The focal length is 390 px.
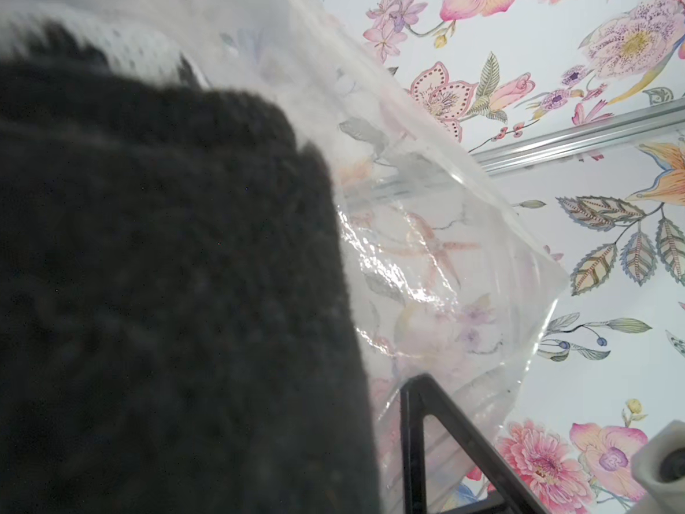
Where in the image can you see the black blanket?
(111, 307)

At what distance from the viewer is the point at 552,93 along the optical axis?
0.684 m

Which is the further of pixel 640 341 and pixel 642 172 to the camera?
pixel 642 172

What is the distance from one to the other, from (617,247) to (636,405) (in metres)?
0.227

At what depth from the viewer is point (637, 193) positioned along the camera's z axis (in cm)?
70.2

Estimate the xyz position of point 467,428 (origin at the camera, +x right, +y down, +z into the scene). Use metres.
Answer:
(0.051, 0.066, 0.168)

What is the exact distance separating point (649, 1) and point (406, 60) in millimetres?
324

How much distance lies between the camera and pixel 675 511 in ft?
0.522

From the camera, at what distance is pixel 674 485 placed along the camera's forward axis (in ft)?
0.522

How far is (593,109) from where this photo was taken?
0.720m

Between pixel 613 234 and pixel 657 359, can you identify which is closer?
pixel 657 359

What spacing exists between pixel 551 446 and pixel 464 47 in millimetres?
546

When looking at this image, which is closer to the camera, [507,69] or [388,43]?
[388,43]

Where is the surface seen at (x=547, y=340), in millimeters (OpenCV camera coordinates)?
(307, 119, 632)

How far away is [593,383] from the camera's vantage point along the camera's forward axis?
595 mm

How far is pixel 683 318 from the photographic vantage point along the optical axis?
1.991 feet

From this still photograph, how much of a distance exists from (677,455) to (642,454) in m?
0.014

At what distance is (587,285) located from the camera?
65.6 cm
